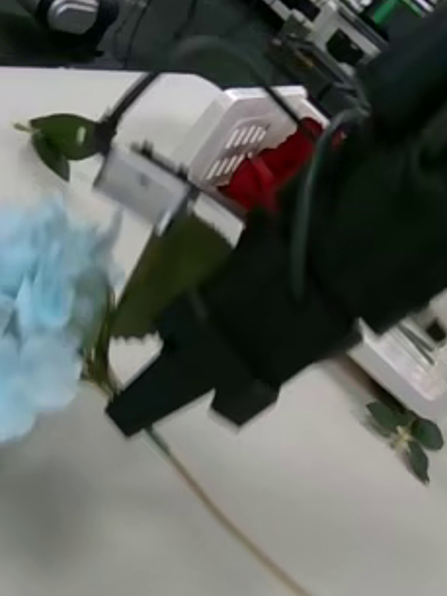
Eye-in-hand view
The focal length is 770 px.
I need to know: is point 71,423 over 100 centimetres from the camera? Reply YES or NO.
NO
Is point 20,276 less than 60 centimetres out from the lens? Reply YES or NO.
YES
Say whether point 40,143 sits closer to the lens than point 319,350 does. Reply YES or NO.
NO
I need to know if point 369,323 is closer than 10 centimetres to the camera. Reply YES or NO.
NO
